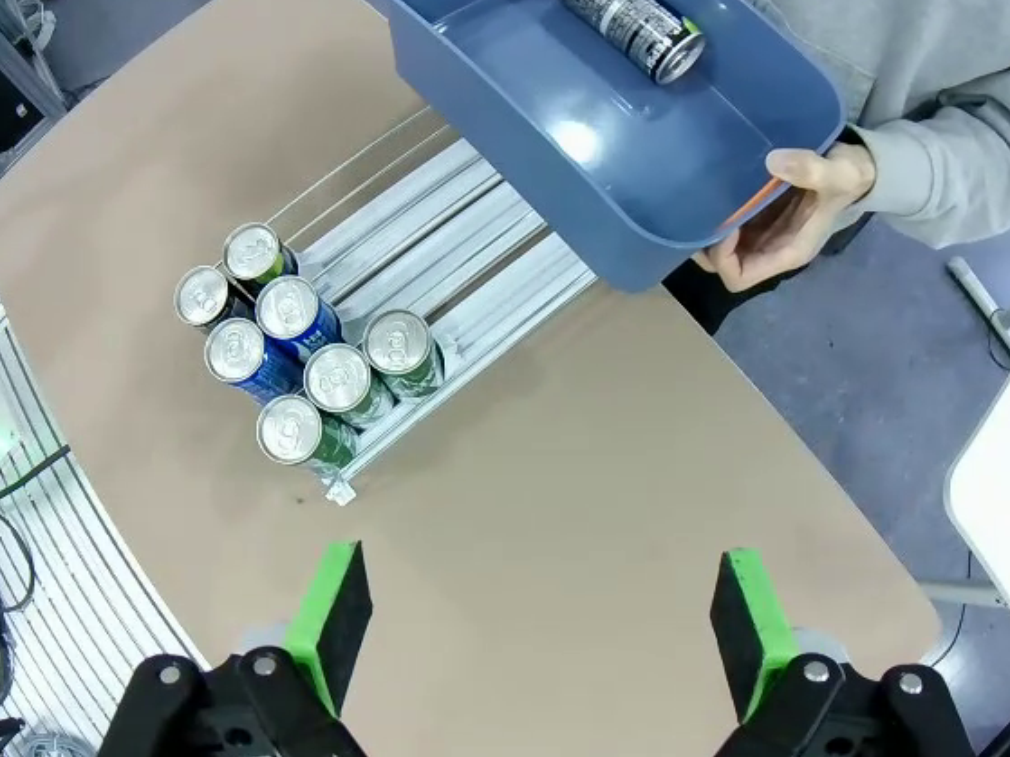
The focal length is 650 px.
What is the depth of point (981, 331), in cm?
163.0
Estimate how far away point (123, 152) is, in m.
0.657
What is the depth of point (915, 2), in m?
0.362
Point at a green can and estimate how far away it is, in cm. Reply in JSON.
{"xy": [400, 345], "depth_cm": 48.1}
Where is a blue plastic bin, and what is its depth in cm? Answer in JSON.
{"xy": [642, 172], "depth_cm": 44.0}
